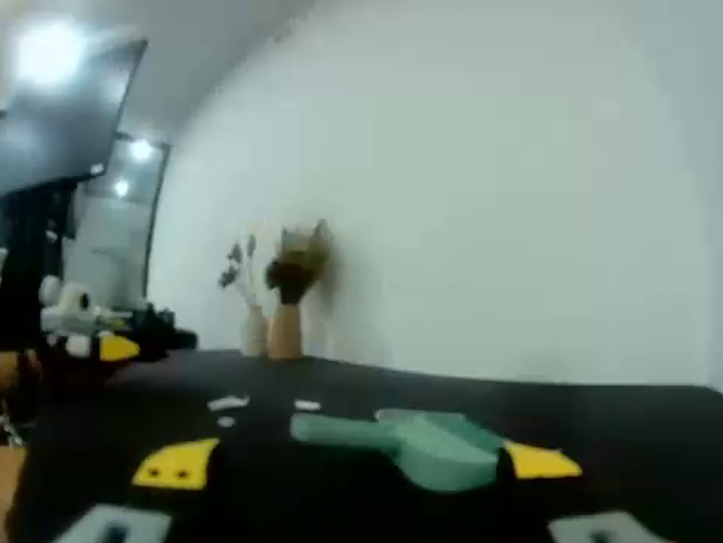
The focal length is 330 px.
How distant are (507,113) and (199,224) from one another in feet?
5.073

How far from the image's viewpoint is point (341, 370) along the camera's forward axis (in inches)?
26.00

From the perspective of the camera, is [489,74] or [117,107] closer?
[117,107]

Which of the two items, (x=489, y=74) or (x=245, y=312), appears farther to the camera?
(x=245, y=312)

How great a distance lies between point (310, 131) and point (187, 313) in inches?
46.30

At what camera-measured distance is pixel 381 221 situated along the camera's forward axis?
797mm

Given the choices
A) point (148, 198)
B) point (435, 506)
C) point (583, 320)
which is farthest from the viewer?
point (148, 198)

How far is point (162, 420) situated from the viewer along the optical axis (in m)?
0.261

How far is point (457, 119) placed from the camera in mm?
686

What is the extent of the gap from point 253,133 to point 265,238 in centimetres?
57.3

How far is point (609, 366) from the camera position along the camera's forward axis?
0.428 m

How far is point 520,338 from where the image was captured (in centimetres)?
55.0

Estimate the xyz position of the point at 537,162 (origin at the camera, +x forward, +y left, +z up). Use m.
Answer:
(0.559, -0.352, 0.225)

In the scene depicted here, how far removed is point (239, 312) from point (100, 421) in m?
1.006

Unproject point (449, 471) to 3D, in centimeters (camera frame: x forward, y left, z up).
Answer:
(17.2, -5.6, -12.6)

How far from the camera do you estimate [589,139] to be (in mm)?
485

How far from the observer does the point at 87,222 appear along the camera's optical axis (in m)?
1.885

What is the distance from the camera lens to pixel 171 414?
286mm

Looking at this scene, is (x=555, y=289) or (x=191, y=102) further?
(x=191, y=102)

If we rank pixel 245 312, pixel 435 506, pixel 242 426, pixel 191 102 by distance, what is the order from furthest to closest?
1. pixel 191 102
2. pixel 245 312
3. pixel 242 426
4. pixel 435 506

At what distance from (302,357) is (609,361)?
2.412ft

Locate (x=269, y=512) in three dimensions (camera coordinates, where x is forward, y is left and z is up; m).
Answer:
(0.140, 0.053, -0.135)

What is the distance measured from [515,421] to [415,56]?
93.1 cm
